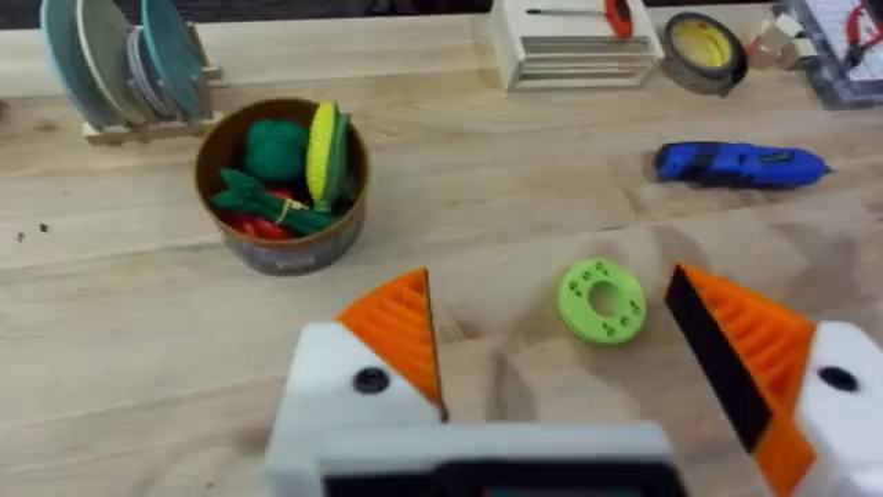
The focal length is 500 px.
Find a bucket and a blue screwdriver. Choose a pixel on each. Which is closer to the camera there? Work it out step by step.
Bucket: pixel (295, 256), depth ≈ 41.8 cm
Blue screwdriver: pixel (707, 163), depth ≈ 56.9 cm
Depths: 41.8 < 56.9
Closer to the camera: bucket
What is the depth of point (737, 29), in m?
0.707
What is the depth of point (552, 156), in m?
0.577
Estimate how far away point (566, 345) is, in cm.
49.6
